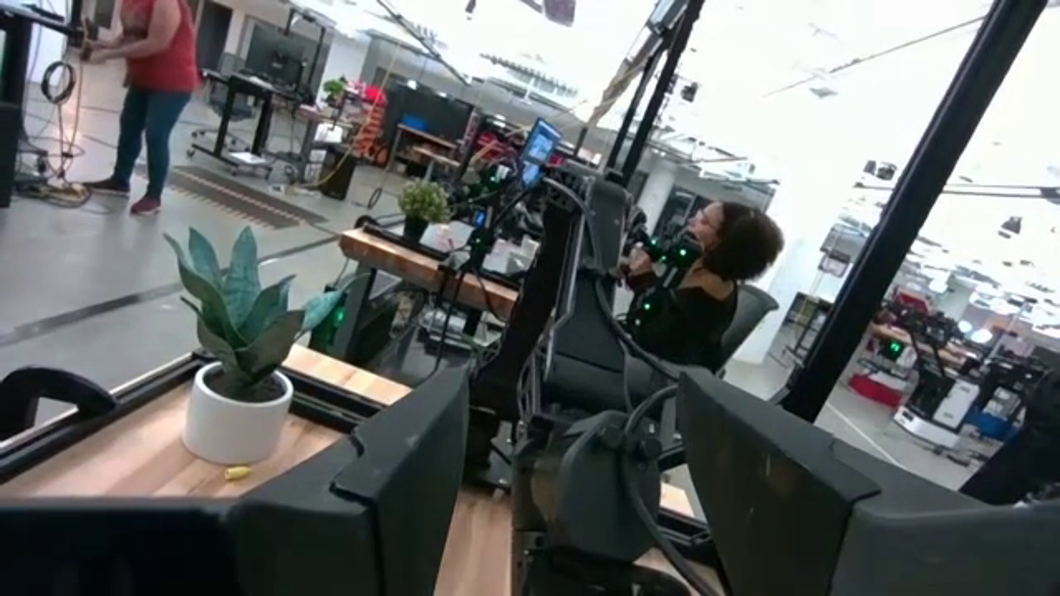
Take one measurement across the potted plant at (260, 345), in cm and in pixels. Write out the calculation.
Real size ~ 25.9 cm
Endpoints: (250, 229), (270, 454)
Size in the image = sqrt((270 - 250)**2 + (454 - 229)**2) = 226 px
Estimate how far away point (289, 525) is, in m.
0.04
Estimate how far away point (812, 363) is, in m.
0.66
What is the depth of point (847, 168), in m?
4.52
